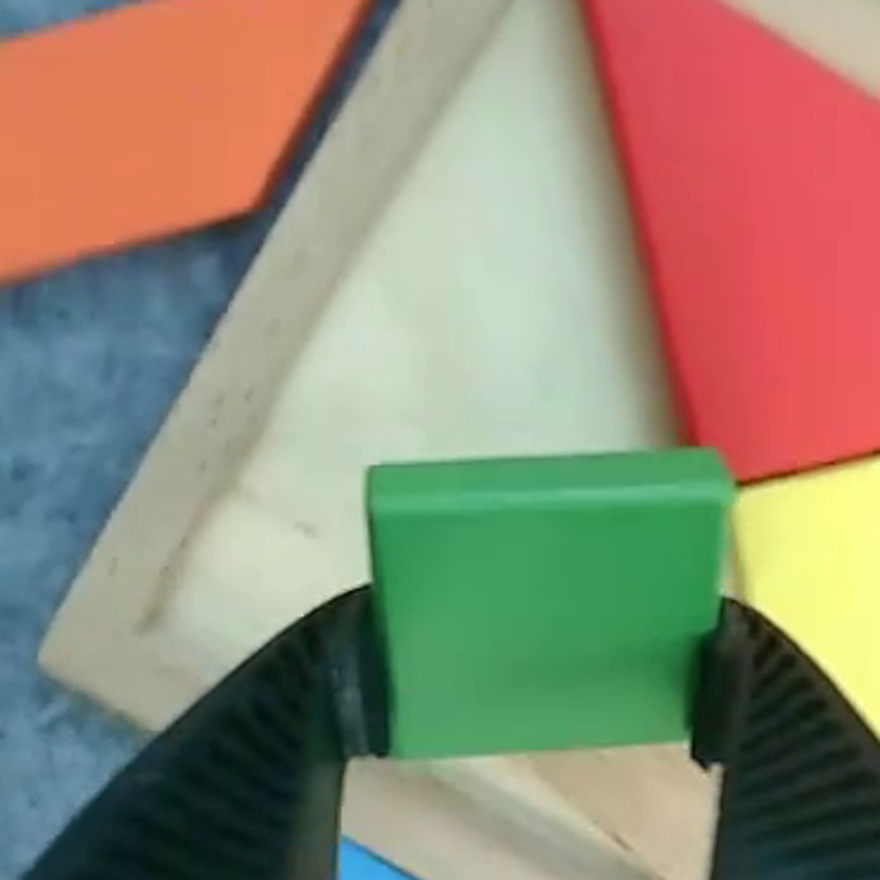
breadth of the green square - 1.4 inches
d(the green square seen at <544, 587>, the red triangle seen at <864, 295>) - 2.1 inches
